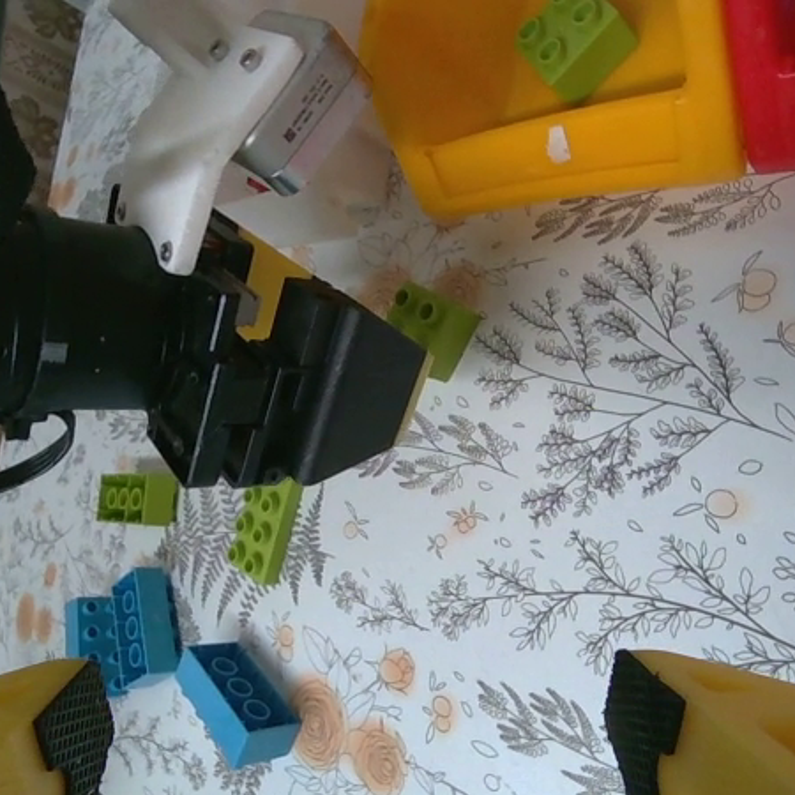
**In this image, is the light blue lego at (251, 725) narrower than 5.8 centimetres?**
Yes

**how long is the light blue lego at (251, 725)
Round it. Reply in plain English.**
About 7 centimetres.

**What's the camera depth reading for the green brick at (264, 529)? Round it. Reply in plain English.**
34 centimetres or so.

